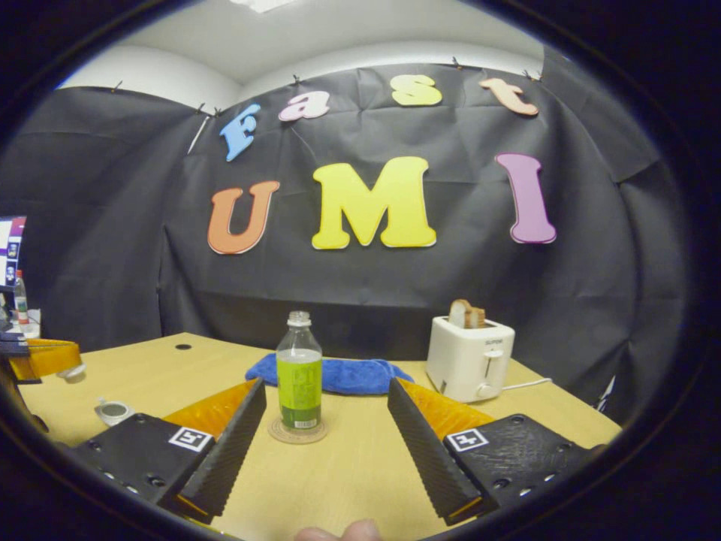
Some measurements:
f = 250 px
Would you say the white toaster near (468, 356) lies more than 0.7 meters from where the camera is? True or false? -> False.
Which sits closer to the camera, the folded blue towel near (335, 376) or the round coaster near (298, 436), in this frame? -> The round coaster.
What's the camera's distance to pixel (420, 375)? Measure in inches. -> Approximately 21.0 inches.
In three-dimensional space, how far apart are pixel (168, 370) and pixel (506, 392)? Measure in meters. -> Approximately 0.782 meters.
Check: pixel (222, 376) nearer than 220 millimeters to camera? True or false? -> False.
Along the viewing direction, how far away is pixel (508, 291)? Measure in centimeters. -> Approximately 55.4 centimeters.
